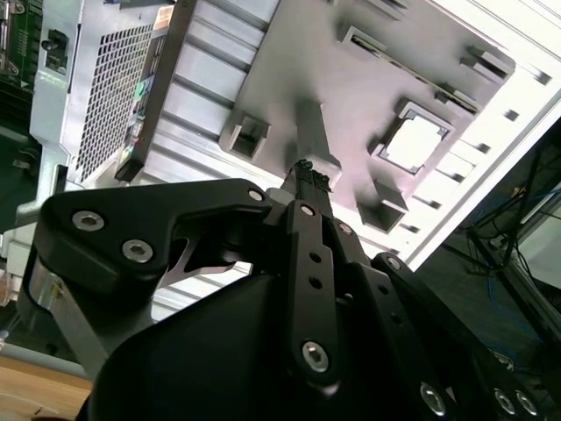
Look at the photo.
* **depth reading for the point at 145,297:** 7.4 cm
* **distance between the point at 395,201 and the point at 332,54:** 15.8 cm
* **farther-by the point at 513,290 vs the point at 75,246:** 94.9 cm
* **line length the point at 75,246 to the point at 513,290:** 122.2 cm
* **the point at 332,54 depth estimate:** 31.7 cm
* **the point at 324,77 ↔ the point at 514,24 distance:** 17.1 cm
* **depth of the point at 324,77:** 32.8 cm
